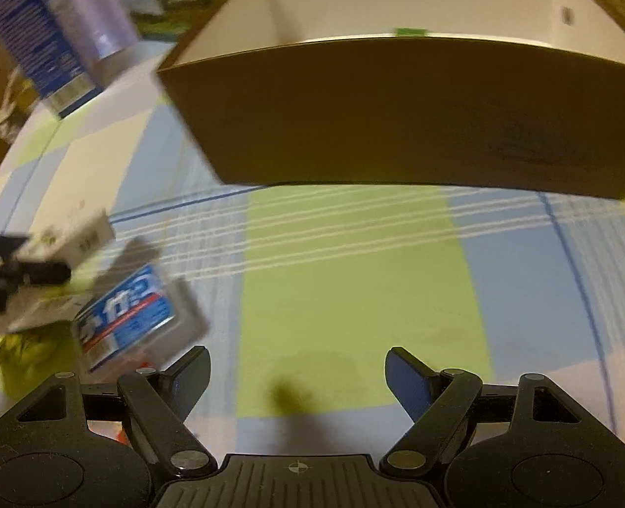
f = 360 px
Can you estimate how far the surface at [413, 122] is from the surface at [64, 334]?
30.6 cm
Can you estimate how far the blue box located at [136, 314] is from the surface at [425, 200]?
21.0 cm
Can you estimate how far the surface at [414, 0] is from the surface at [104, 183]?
39.8 cm
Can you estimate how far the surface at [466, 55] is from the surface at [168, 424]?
19.9 cm
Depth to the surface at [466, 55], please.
15.9 cm
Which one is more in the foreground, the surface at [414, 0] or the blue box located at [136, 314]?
the blue box located at [136, 314]
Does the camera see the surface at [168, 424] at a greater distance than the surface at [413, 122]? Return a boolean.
false
